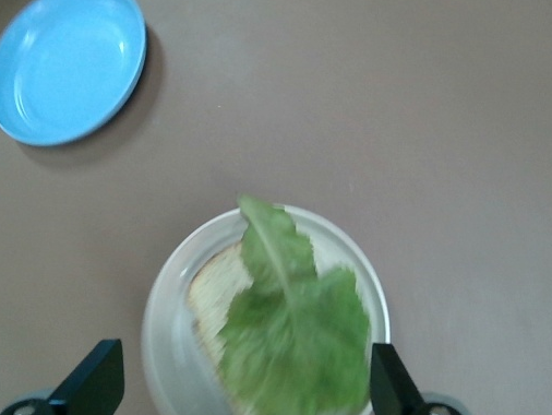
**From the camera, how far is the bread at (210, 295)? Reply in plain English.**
0.36 meters or so.

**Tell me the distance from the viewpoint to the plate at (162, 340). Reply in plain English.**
I'd say 0.36 meters.

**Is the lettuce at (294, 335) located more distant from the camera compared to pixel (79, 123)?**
No

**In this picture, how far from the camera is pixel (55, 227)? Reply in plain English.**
Close to 0.43 meters.

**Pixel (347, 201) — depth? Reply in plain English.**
It's about 0.36 meters away.

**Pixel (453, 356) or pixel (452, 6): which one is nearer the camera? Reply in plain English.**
It's pixel (453, 356).

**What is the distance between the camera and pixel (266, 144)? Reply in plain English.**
Depth: 0.40 meters.

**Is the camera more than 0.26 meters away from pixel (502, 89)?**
Yes

